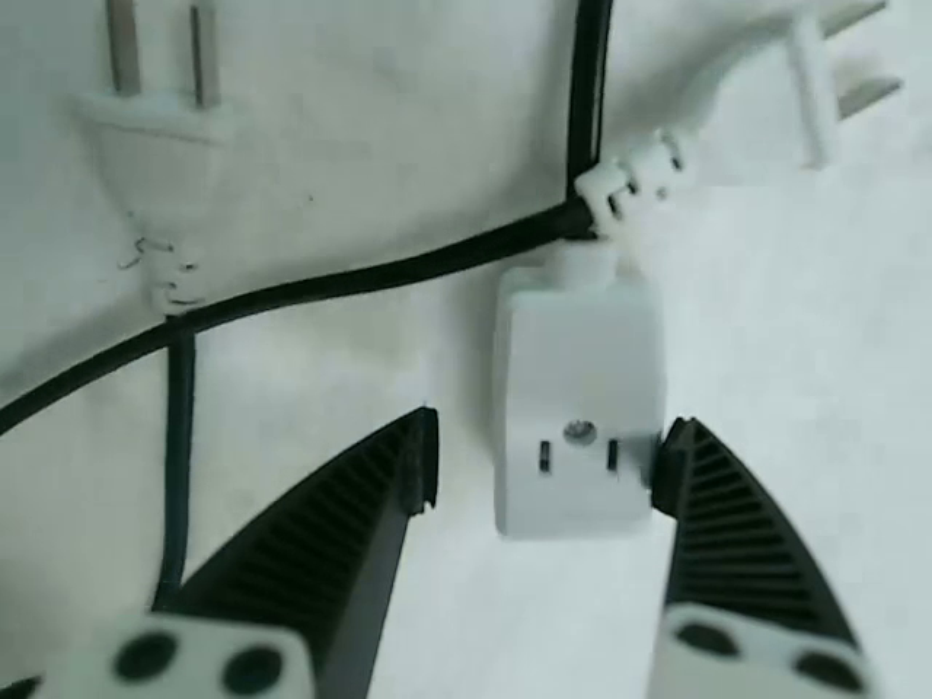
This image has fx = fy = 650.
### depth of the white two-prong plug at <160, 141>
(Unit: centimeters)
Roughly 12.2 cm from the viewpoint.

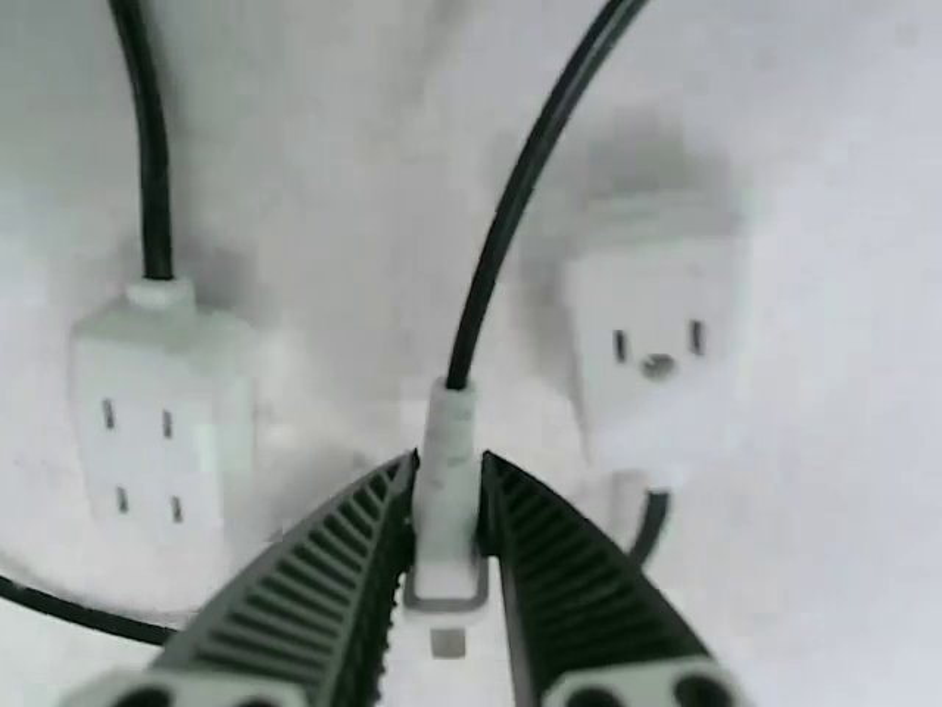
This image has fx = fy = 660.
### depth of the white plug at <162, 367>
(Unit: centimeters)
Roughly 12.2 cm from the viewpoint.

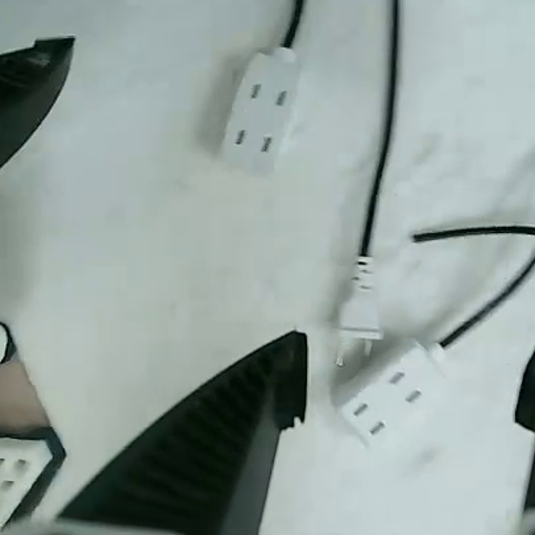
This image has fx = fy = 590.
### depth of the white plug at <262, 108>
(Unit: centimeters)
Roughly 27.4 cm from the viewpoint.

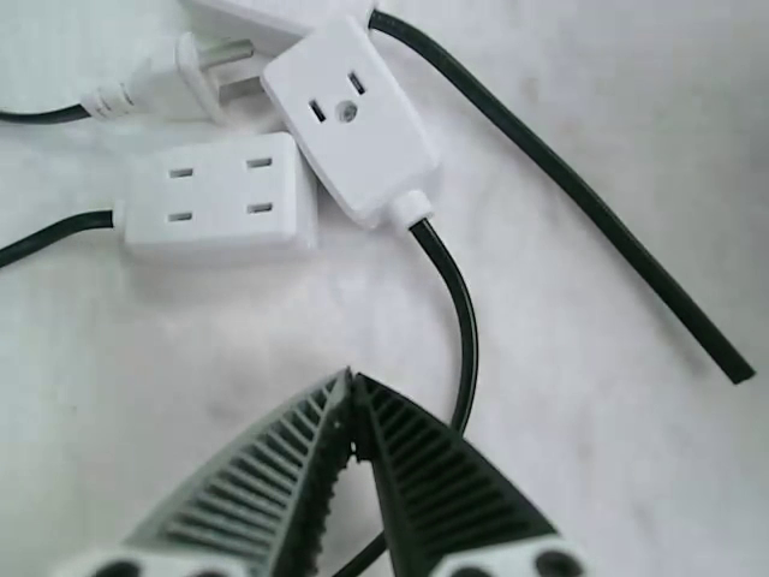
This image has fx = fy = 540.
### depth of the white socket block at <228, 201>
(Unit: centimeters)
Roughly 13.6 cm from the viewpoint.

